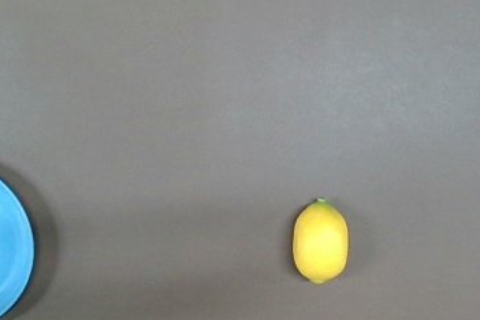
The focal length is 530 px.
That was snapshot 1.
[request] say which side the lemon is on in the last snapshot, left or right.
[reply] Right.
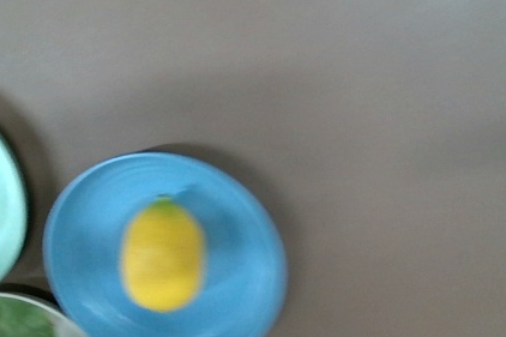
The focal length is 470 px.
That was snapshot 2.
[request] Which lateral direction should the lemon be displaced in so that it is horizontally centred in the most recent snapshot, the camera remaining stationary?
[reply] Right.
